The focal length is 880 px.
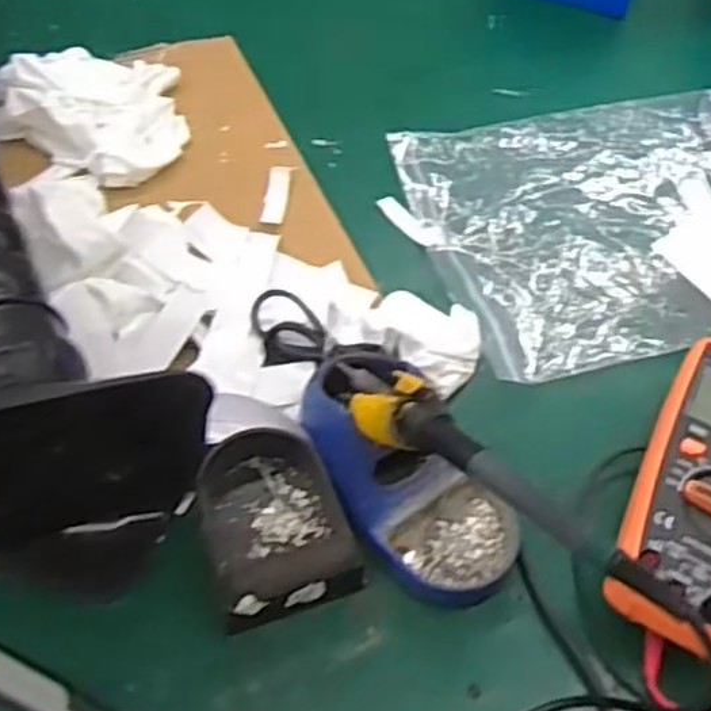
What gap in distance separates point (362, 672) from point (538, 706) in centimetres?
9.1

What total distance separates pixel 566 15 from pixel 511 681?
1.973ft

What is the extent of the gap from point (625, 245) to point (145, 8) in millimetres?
482

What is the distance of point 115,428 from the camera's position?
20.91 inches

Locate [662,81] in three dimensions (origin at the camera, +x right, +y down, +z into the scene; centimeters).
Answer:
(28.0, -24.9, 78.1)

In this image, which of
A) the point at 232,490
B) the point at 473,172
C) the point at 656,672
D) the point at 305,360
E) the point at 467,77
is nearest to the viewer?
the point at 656,672

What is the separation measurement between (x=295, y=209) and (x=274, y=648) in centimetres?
31.8

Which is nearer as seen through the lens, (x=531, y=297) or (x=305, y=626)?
(x=305, y=626)

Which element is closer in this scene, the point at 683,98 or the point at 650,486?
the point at 650,486

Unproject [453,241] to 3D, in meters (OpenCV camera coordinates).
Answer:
(0.070, -0.082, 0.630)

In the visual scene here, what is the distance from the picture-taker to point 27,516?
1.730 feet

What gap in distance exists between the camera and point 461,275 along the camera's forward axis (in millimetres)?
613

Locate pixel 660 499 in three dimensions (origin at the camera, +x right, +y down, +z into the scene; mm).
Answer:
(163, 76, 474)

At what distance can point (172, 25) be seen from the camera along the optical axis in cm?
78.3

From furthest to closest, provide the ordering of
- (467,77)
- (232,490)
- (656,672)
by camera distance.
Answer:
(467,77), (232,490), (656,672)

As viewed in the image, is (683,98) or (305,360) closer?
(305,360)

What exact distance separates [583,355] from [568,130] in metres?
0.22

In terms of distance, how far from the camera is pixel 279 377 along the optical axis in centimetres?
56.4

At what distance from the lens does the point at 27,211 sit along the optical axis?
566 millimetres

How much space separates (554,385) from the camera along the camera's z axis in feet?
1.87

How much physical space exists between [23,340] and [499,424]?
0.28m

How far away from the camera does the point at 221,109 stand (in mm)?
711

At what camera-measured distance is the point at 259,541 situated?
1.641 feet
